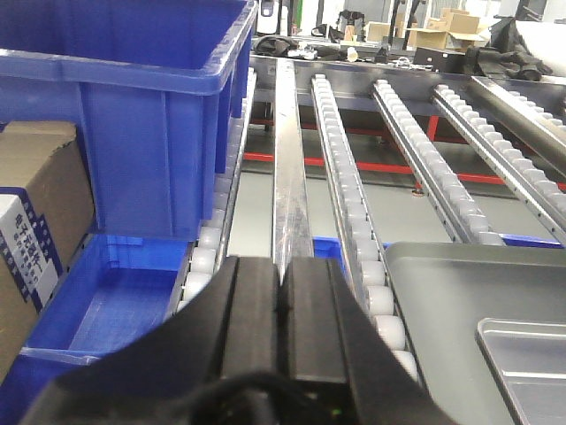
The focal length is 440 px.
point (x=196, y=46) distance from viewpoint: 29.2 inches
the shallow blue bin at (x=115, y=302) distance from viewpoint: 45.8 inches
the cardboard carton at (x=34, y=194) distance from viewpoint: 11.6 inches
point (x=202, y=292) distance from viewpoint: 3.8 inches
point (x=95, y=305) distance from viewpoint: 47.4 inches
